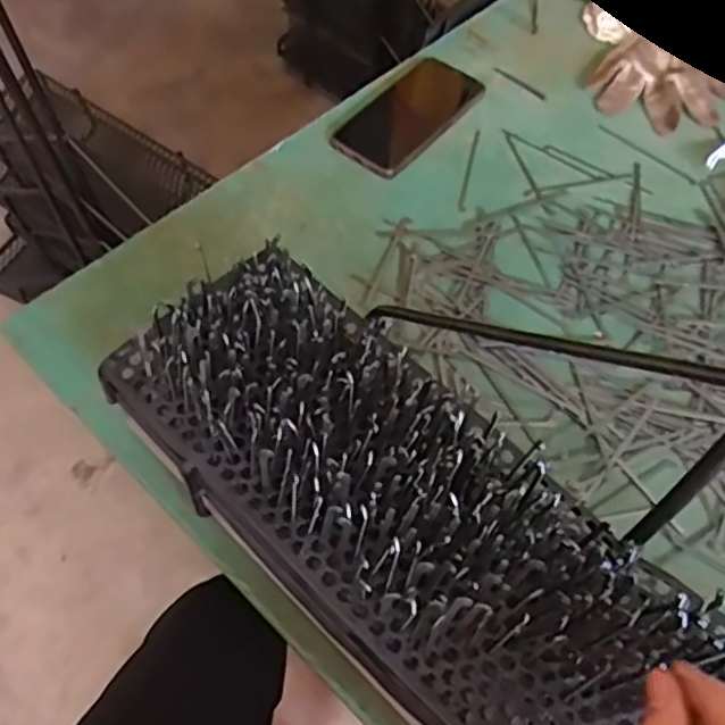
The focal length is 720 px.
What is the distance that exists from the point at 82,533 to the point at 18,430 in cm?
24.0

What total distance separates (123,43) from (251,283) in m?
1.535

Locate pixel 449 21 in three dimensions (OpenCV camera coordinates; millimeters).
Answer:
(95, -373, 782)

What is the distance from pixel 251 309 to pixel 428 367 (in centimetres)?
17.8

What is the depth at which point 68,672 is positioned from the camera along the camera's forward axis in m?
1.007

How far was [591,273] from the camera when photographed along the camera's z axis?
2.002 ft

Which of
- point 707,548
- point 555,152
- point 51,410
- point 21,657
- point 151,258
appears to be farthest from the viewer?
point 51,410

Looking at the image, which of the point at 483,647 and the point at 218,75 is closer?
the point at 483,647

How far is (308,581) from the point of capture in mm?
380

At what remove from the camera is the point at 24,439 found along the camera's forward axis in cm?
119.1

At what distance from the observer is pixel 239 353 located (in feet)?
1.331

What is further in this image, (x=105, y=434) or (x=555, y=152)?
(x=555, y=152)

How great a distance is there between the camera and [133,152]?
170.6cm

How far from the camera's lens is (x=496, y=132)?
70.7 centimetres

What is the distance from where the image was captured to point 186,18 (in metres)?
1.682

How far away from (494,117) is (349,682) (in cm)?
54.1

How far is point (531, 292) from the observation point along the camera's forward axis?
594mm

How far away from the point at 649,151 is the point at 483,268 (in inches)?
9.34

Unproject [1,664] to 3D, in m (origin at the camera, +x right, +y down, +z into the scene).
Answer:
(-0.510, 0.427, 1.013)

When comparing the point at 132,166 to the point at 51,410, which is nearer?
the point at 51,410

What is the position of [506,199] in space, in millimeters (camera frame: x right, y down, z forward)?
(132, -149, 656)

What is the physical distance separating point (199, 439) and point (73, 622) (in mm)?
773

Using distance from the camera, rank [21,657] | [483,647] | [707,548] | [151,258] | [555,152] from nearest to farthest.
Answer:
1. [483,647]
2. [707,548]
3. [151,258]
4. [555,152]
5. [21,657]
